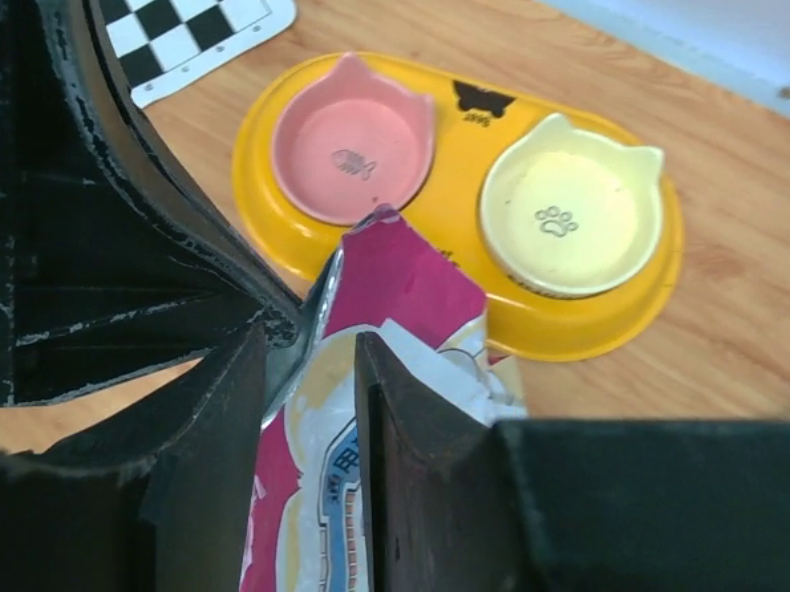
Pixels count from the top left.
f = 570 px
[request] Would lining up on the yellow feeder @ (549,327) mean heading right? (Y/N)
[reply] Y
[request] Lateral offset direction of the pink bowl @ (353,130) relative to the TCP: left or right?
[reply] right
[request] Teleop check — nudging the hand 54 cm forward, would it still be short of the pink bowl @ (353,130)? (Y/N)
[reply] N
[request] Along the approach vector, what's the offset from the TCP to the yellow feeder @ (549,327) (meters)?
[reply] 0.15 m
